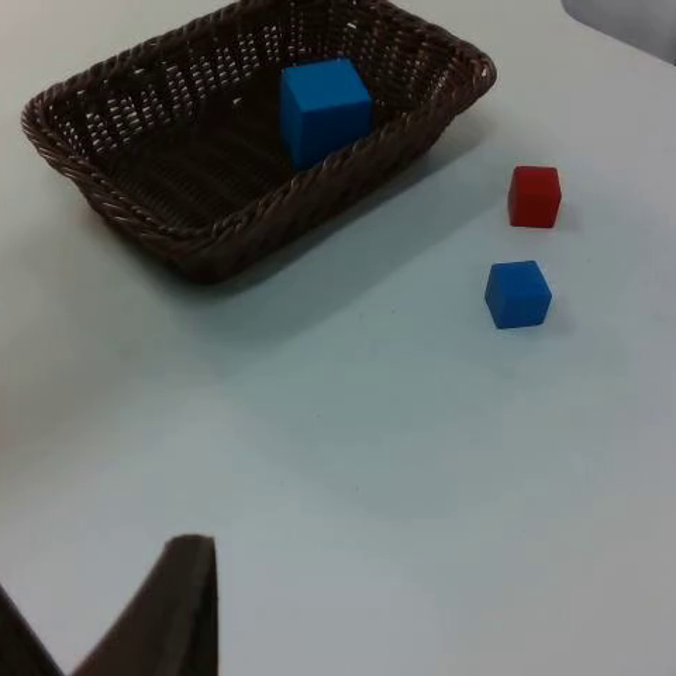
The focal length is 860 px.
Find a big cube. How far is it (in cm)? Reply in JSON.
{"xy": [326, 110], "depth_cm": 57.1}
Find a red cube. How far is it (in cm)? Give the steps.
Location: (535, 196)
Edges: (532, 228), (537, 166)
Size in pixels = √((537 − 532)² + (228 − 166)²) = 62 px
True size ≈ 4.1 cm
Depth = focal length × true size ÷ size in pixels = 860 × 4.1 ÷ 62 = 56.9 cm
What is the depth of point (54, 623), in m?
0.405
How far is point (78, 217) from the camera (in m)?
0.600
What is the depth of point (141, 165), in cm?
62.2
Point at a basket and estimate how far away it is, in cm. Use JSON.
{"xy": [157, 169], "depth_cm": 61.8}
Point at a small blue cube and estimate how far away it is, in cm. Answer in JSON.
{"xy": [517, 293], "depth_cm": 51.1}
